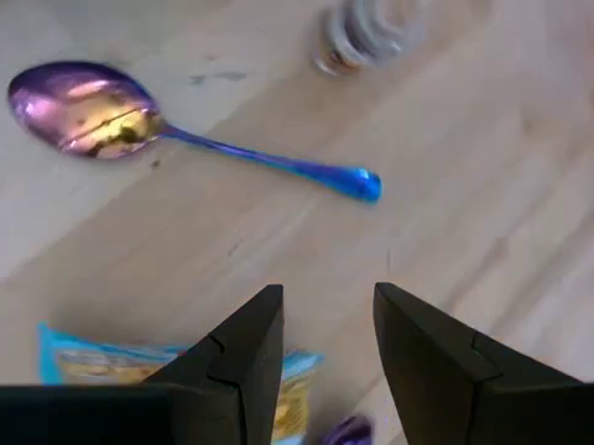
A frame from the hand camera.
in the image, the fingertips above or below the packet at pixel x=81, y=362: above
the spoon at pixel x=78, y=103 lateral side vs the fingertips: left
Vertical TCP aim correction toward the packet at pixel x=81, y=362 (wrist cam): down
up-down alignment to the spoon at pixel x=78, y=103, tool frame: up 4.6 cm
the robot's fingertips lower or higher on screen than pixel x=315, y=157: lower
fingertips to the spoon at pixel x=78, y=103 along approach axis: 9.4 cm
